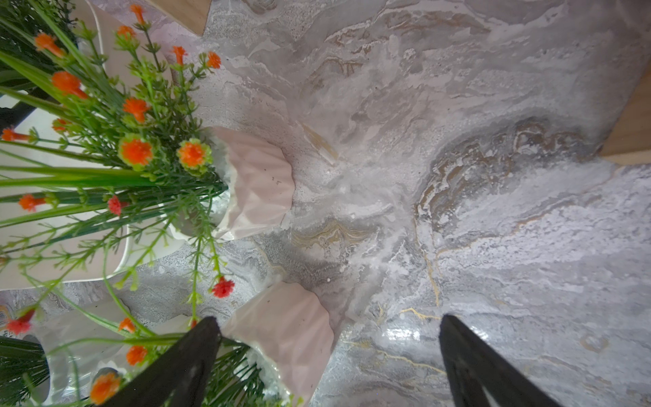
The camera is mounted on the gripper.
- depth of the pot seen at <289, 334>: 17.2 cm.
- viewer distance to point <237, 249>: 25.6 cm.
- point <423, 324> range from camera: 19.3 cm.
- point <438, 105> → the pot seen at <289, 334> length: 20.2 cm.
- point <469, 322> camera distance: 18.1 cm.
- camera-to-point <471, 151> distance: 17.6 cm.
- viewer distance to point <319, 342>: 19.3 cm.
